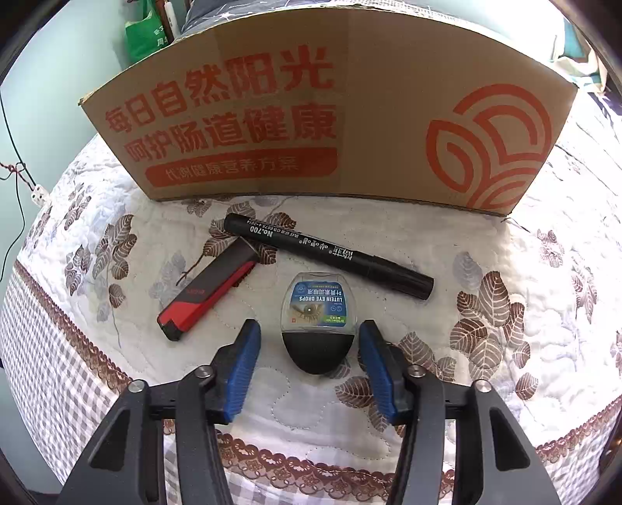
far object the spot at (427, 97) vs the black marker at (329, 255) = the black marker at (329, 255)
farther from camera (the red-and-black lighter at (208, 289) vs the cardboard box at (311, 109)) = the red-and-black lighter
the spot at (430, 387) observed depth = 0.063 m
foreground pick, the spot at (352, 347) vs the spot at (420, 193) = the spot at (352, 347)
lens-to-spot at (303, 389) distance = 0.109 m
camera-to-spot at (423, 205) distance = 0.150 m
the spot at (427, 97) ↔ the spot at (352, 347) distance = 0.132 m
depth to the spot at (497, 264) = 0.124 m
